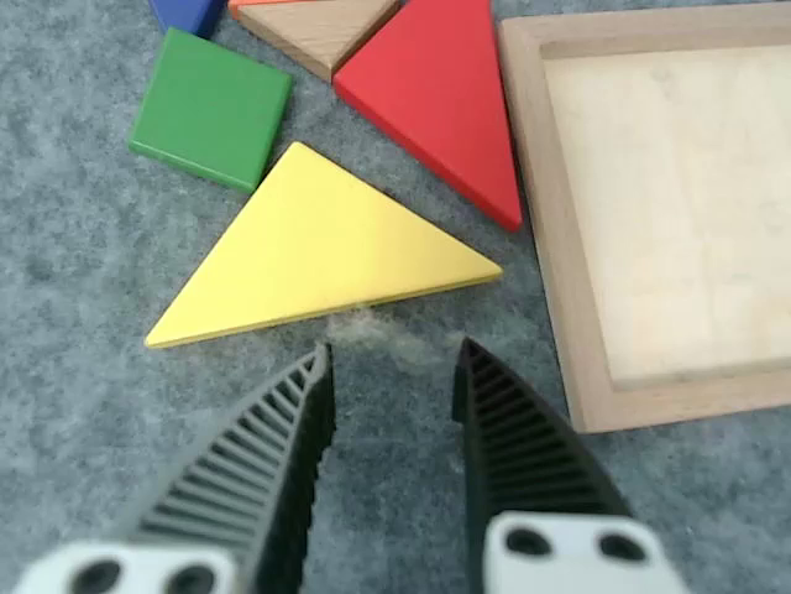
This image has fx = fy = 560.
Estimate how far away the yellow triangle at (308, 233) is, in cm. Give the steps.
Actual size ≈ 4.7 cm
Edge pixels: (291, 145), (325, 313)
Size in pixels = √((325 − 291)² + (313 − 145)²) = 171 px
Distance = focal length × actual size ÷ size in pixels = 560 × 4.7 ÷ 171 = 15.4 cm
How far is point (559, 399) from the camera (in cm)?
15.5
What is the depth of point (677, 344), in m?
0.161
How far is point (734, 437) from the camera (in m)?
0.157
